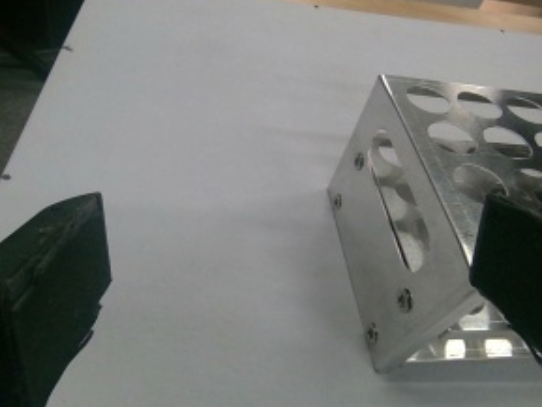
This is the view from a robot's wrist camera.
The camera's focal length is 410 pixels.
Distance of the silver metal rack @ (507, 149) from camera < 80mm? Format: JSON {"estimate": false}
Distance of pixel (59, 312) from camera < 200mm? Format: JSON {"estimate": true}
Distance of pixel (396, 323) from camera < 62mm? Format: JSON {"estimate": false}
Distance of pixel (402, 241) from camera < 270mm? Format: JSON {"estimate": true}
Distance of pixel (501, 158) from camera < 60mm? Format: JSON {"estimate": false}
